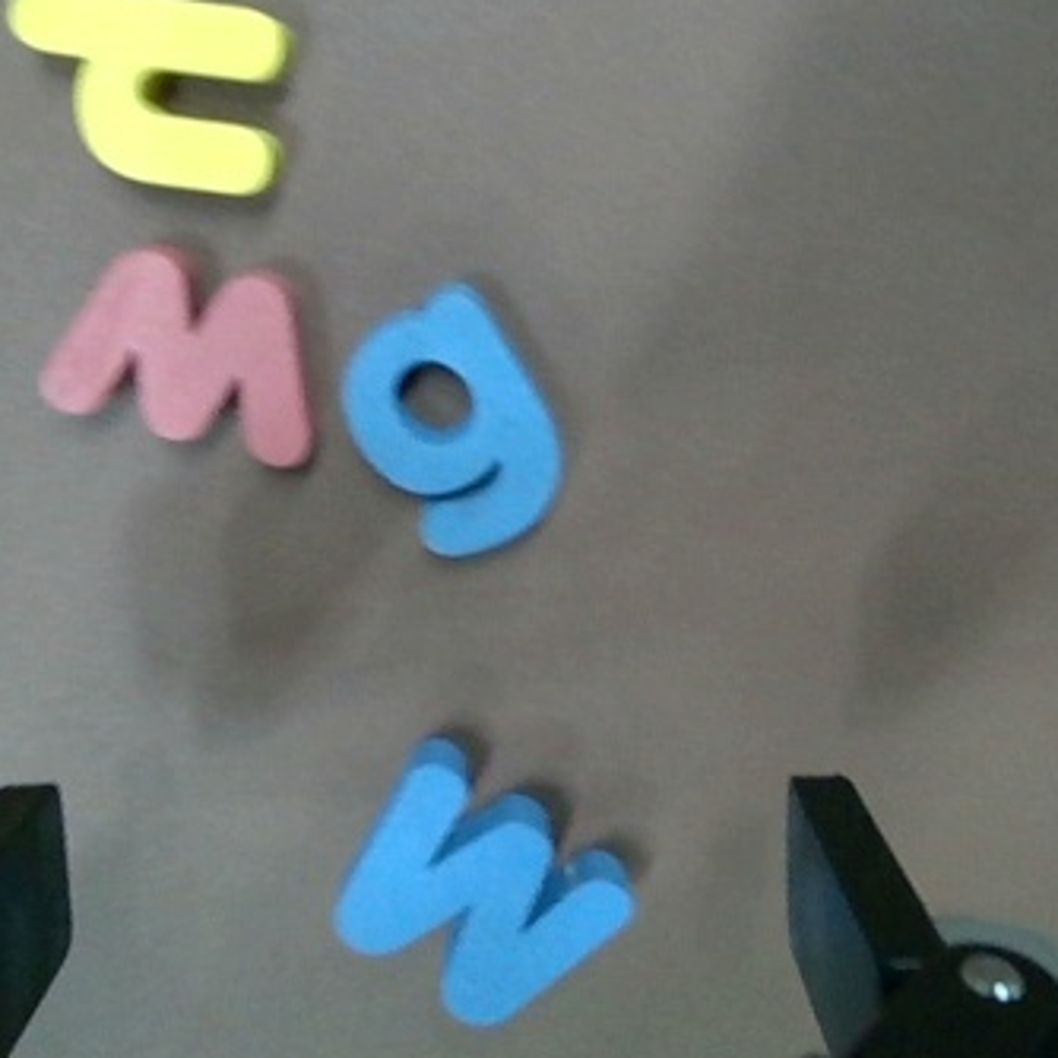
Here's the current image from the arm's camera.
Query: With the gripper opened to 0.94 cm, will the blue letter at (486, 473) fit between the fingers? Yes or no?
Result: no
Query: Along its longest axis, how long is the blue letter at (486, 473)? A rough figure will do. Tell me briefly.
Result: 3 cm, roughly.
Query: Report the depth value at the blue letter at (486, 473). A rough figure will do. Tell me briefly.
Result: 17 cm or so.
